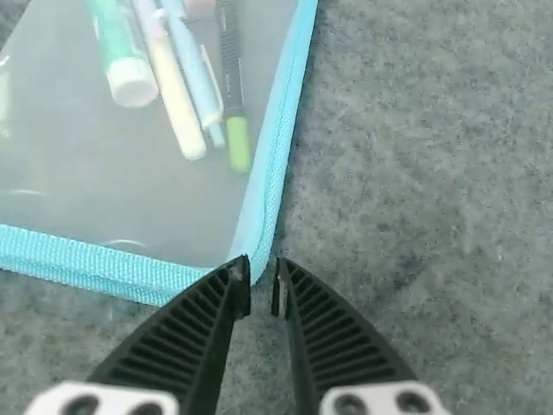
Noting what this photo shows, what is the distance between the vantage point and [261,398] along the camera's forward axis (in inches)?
5.96

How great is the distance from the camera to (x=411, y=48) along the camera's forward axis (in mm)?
238

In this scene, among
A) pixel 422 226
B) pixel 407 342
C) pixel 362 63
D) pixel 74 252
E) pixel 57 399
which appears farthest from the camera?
pixel 362 63

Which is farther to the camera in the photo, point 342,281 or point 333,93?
point 333,93

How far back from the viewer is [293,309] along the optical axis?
107mm

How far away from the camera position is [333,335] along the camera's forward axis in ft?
0.32

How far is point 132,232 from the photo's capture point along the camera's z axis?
0.16 m

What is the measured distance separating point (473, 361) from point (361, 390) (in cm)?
12.3

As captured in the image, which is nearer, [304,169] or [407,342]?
[407,342]

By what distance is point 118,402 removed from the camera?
0.07m

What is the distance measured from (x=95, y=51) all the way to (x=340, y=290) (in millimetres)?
164

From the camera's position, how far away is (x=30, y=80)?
0.18 metres

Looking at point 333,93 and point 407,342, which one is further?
point 333,93

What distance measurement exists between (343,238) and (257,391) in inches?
2.97

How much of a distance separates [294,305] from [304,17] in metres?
0.17

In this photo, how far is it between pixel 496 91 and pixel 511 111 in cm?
1.5

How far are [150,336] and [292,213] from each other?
0.10m

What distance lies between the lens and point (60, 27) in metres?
0.19

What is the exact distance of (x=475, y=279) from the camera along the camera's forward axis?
18.7 centimetres

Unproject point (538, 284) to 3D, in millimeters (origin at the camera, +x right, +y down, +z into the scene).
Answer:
(126, 38, 194)

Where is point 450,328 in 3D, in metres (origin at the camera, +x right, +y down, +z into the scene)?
(0.074, 0.055, 0.176)

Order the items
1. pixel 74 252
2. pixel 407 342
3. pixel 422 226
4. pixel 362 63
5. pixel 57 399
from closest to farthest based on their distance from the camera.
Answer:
pixel 57 399
pixel 74 252
pixel 407 342
pixel 422 226
pixel 362 63

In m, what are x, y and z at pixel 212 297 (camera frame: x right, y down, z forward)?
(-0.021, 0.025, 0.110)
